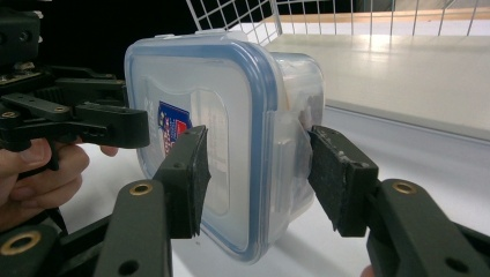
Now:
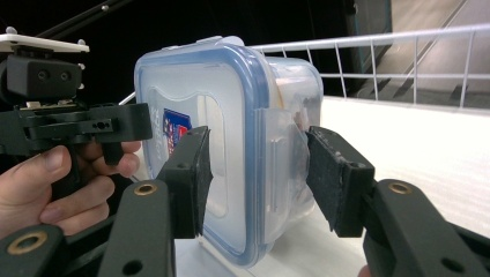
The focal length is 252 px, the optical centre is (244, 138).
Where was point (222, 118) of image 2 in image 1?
moved
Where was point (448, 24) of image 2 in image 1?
[448, 7]
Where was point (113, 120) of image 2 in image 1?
moved
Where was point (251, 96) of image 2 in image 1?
moved
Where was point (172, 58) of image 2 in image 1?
moved
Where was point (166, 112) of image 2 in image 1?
moved
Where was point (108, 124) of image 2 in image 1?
moved
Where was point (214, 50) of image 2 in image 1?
moved
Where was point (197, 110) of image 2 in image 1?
moved
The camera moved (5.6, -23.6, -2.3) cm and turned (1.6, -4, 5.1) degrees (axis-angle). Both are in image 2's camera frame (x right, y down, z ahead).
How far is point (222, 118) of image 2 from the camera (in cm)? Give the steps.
In image 1: it moved, so can't triangulate
Estimated depth ~ 9.8 cm
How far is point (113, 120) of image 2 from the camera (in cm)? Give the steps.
In image 1: it moved, so can't triangulate
Estimated depth ~ 15.2 cm
